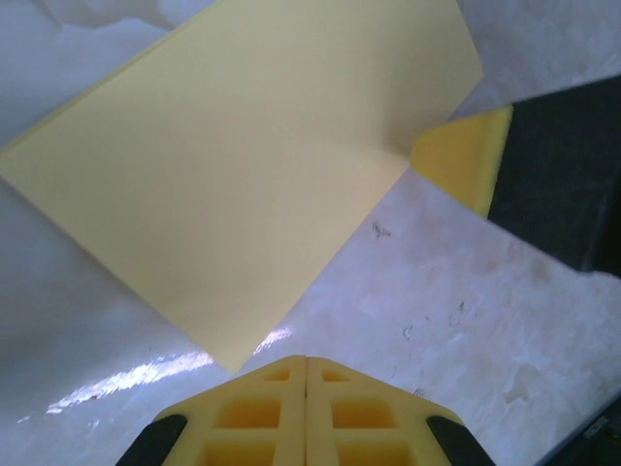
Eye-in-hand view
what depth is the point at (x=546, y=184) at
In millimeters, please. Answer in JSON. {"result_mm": 106}
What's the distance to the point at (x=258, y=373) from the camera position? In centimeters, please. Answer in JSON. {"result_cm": 8.1}
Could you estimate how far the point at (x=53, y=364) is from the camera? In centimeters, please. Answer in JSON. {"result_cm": 10.6}
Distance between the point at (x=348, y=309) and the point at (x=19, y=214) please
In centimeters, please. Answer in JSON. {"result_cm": 12.0}
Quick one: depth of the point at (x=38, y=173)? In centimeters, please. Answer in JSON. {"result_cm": 9.9}
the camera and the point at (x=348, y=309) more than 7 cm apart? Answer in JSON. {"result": true}
